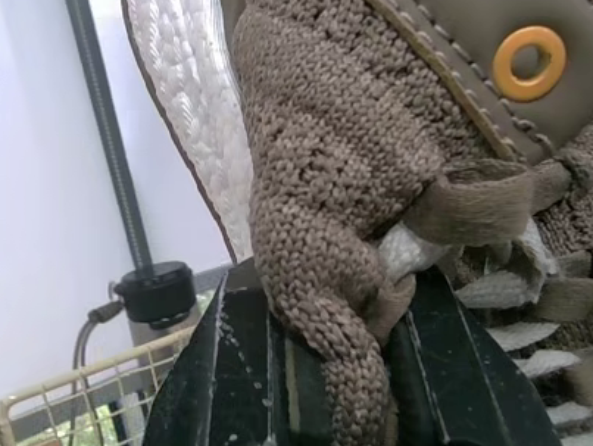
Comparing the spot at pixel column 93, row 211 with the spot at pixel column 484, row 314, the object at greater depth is the spot at pixel column 93, row 211.
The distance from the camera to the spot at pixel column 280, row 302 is 6.7 cm.
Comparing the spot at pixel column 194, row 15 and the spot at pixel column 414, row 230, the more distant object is the spot at pixel column 194, row 15.
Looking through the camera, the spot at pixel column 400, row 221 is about 7.4 cm away.
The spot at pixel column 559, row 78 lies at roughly 7.4 cm from the camera.
